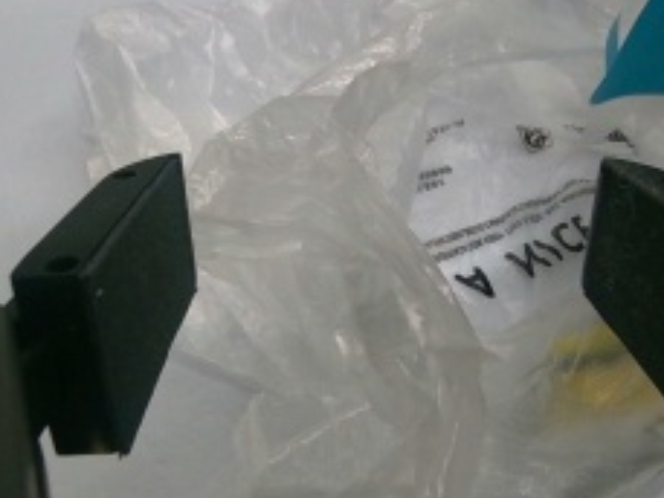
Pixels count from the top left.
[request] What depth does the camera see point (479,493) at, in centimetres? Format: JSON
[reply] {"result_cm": 19.9}
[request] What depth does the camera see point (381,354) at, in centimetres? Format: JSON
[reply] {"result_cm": 20.7}
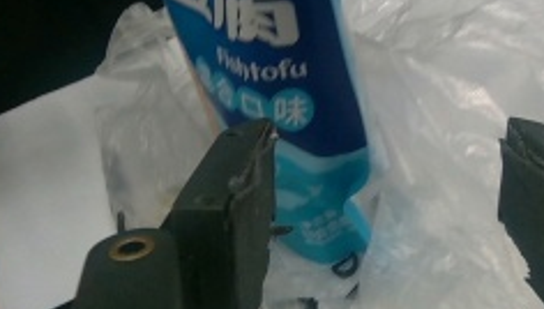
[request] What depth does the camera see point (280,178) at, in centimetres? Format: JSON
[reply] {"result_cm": 20.4}
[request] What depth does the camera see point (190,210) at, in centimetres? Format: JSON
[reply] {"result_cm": 7.4}
